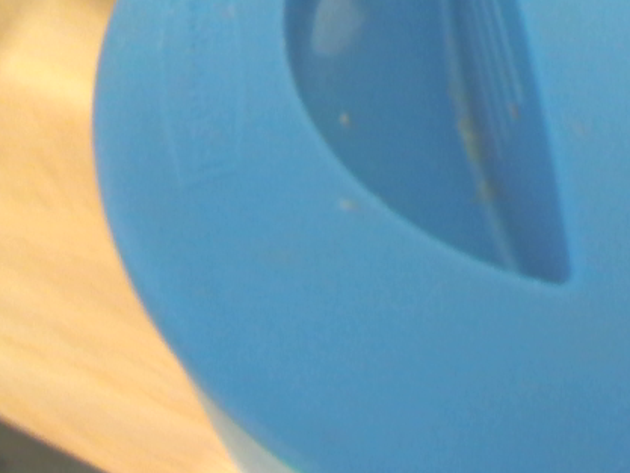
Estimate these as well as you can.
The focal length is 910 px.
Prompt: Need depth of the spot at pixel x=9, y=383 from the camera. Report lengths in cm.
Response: About 40.3 centimeters from the camera.

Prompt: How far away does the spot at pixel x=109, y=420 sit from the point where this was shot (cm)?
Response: That's 39.5 centimeters.

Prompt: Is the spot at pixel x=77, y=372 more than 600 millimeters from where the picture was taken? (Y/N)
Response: N

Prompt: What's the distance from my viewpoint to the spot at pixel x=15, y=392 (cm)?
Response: Looks like 40.2 centimeters.

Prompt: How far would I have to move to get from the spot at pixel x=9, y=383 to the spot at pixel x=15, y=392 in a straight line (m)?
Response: Roughly 0.005 meters.

